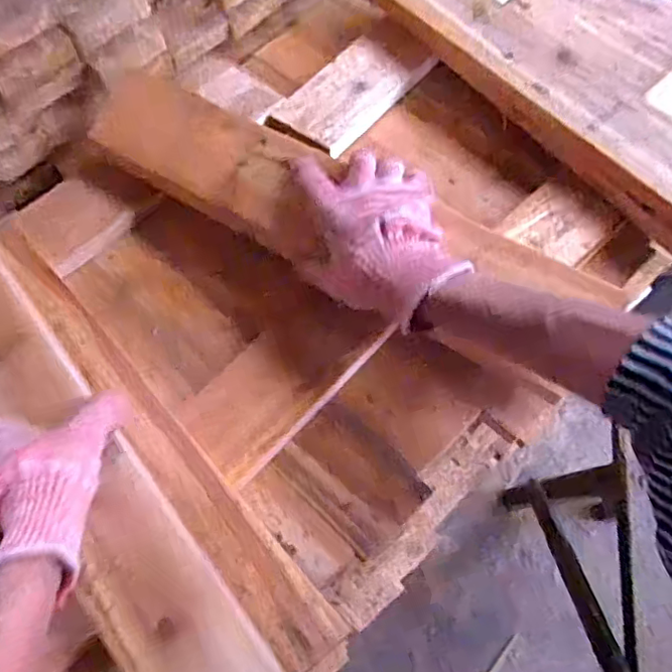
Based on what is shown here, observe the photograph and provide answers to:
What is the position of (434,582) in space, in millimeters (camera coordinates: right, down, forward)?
(221, 561, 1269)

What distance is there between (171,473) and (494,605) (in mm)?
1094

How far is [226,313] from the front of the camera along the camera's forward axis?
0.55 metres

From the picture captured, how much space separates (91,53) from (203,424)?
393 millimetres

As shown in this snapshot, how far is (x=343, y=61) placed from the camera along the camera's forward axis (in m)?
0.70

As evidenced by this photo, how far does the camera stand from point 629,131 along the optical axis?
59.3cm

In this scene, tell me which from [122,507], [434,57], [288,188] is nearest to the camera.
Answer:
[122,507]

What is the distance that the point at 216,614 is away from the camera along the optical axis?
0.36 m

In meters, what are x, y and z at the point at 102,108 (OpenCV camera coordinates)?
(-0.244, -0.230, 0.633)

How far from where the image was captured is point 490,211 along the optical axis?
60.9cm

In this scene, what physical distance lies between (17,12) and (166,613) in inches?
20.19

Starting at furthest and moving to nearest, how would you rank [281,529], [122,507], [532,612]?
[532,612] > [281,529] > [122,507]

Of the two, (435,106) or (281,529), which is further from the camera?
(435,106)

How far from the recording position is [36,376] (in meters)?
0.44

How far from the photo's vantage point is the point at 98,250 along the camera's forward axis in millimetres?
583

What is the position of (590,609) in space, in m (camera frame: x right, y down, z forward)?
(0.432, 0.467, 0.961)

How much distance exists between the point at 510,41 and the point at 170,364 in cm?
48.5

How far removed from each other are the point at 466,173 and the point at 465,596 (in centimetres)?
99.7

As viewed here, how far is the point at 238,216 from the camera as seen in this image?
55.8 centimetres

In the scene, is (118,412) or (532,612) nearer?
(118,412)

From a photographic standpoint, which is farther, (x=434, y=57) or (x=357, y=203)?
(x=434, y=57)

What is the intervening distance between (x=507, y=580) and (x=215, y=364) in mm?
1063

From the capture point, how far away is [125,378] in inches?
18.88
